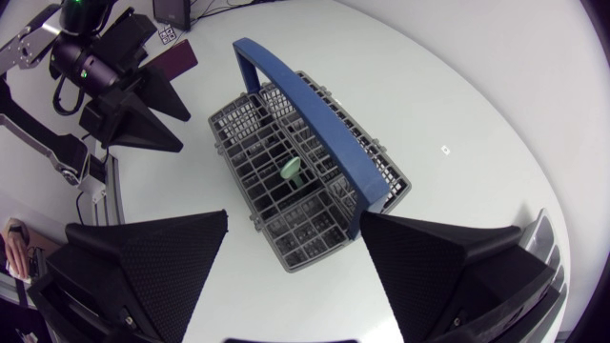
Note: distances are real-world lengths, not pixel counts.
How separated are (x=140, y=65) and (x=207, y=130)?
580mm

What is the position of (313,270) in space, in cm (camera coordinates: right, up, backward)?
(2.4, -15.4, -27.7)

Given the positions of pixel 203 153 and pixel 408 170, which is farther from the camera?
pixel 203 153

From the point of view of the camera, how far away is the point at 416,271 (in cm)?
6.0

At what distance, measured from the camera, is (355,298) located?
0.249 m

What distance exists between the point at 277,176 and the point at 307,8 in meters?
0.724

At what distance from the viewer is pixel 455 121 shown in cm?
36.6

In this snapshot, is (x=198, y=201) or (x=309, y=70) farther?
(x=309, y=70)

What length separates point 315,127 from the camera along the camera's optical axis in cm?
12.4

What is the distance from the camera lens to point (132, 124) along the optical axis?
0.154 m

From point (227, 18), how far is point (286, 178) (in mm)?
795

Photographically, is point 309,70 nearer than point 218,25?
Yes

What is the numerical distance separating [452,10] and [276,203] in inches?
23.70

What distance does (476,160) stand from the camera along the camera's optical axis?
12.62 inches

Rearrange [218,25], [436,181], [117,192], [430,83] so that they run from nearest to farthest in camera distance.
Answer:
[436,181], [117,192], [430,83], [218,25]

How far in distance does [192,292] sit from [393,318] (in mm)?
293

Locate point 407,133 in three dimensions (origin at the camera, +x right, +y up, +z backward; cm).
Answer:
(20.7, 5.0, -36.4)

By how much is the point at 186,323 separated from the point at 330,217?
0.502 ft

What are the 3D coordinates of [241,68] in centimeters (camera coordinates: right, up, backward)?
(-6.4, 10.8, -23.2)

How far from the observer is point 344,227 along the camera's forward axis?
0.626 ft

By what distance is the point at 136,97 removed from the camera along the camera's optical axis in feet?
0.470

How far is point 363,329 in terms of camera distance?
22.5 cm

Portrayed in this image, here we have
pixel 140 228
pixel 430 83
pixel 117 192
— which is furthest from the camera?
pixel 430 83
